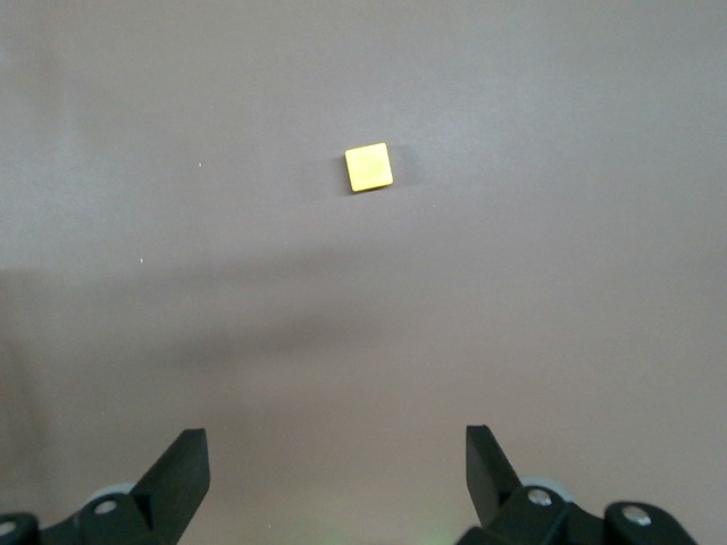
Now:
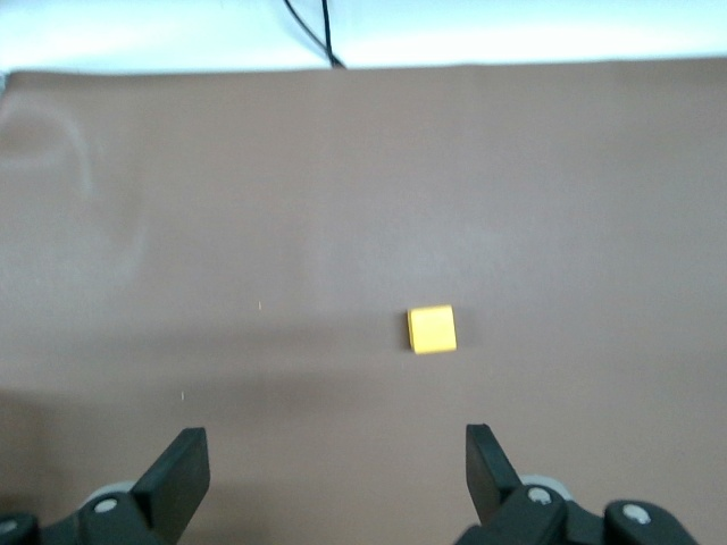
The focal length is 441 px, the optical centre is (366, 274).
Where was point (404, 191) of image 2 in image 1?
[331, 26]
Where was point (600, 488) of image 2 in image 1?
[540, 307]
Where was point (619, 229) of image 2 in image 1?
[559, 48]
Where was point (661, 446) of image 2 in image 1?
[598, 264]
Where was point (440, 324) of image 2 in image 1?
[375, 161]
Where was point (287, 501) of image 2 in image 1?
[254, 345]
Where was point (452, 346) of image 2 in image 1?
[389, 181]
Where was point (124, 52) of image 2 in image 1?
out of view
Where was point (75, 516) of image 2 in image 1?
on the gripper
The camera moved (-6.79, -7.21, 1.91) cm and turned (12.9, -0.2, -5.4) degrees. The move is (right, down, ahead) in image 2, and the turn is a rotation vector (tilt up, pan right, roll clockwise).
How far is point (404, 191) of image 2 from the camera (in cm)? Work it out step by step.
In image 1: (331, 26)
Lens distortion: small
Without the rotation = (331, 26) rotated by (-12.9, 0.2, 5.4) degrees = (353, 142)
Shift in x = 353 - 404 = -51 px
Pixels from centre = 353 - 366 = -13 px
Depth = (focal length × move right - pixels from centre × move ahead) / shift = (441 × (-6.79) - (-13) × 1.91) / (-51) = (-2994.39 - (-24.83)) / (-51) = -2969.56 / (-51) = 58.2 cm
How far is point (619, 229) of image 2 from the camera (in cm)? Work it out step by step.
In image 1: (559, 48)
Lens distortion: small
Without the rotation = (559, 48) rotated by (-12.9, 0.2, 5.4) degrees = (560, 179)
Shift in x = 560 - 619 = -59 px
Pixels from centre = 560 - 366 = 194 px
Depth = (focal length × move right - pixels from centre × move ahead) / shift = (441 × (-6.79) - 194 × 1.91) / (-59) = (-2994.39 - 370.54) / (-59) = -3364.93 / (-59) = 57.0 cm
